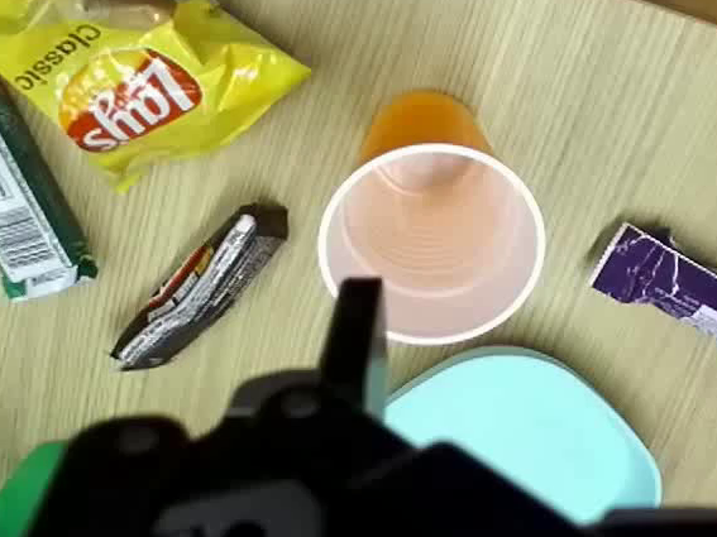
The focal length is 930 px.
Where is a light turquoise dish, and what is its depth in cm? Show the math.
Pixel: (500, 401)
Edges: (427, 374), (660, 487)
Span in the image = √((660 − 427)² + (487 − 374)²) = 259 px
Actual span ≈ 16.1 cm
Distance = focal length × actual span / span in the image = 930 × 16.1 / 259 = 57.8 cm
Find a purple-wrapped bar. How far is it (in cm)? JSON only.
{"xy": [646, 274], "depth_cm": 50.0}
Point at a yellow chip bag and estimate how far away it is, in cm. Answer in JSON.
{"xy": [67, 3], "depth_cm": 36.1}
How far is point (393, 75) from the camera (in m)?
0.46
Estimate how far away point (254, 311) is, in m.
0.52
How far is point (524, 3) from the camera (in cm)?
45.0
